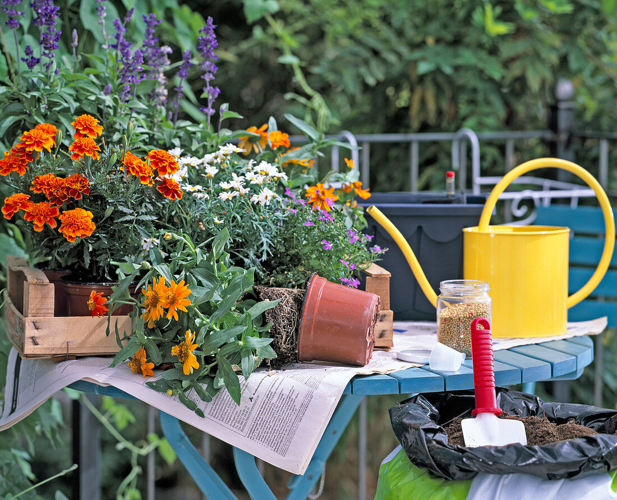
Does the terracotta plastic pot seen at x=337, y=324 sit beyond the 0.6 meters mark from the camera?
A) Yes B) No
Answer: A
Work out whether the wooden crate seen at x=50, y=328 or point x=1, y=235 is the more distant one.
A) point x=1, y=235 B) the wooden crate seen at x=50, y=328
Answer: A
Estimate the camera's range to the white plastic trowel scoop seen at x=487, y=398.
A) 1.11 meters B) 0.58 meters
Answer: A
